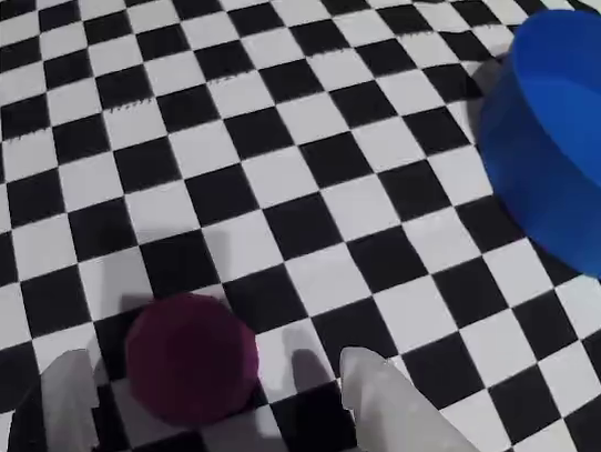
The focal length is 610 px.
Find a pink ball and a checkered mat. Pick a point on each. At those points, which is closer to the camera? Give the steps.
Pink ball: at (191, 358), depth: about 14.1 cm
Checkered mat: at (256, 168), depth: about 20.1 cm
Compare the depths: 14.1 < 20.1
Closer: pink ball
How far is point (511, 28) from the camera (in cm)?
24.8
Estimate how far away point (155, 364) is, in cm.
14.0
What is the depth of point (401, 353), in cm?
17.3
